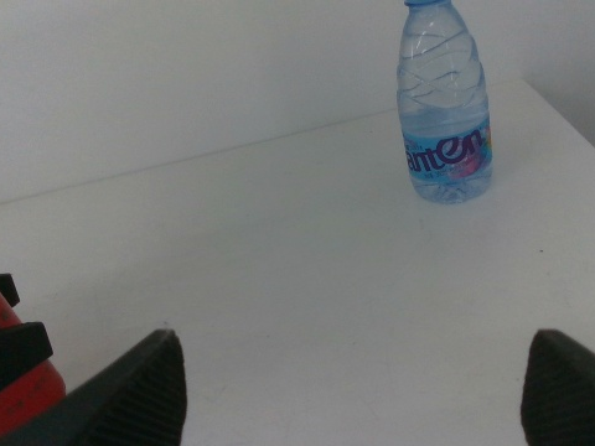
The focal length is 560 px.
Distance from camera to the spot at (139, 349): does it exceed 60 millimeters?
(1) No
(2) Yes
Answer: 2
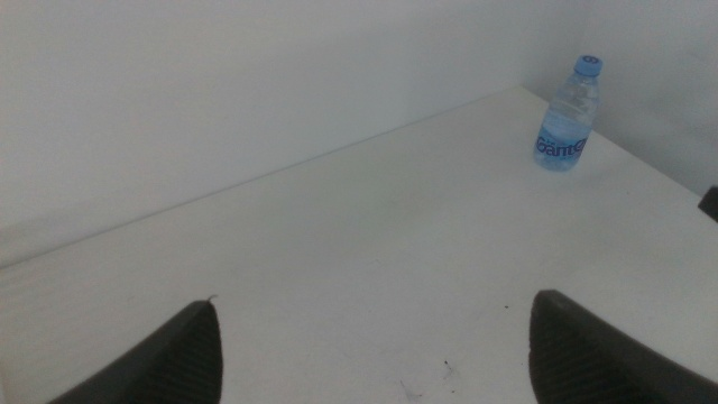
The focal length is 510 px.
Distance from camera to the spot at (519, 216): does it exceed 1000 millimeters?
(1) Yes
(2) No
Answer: 2
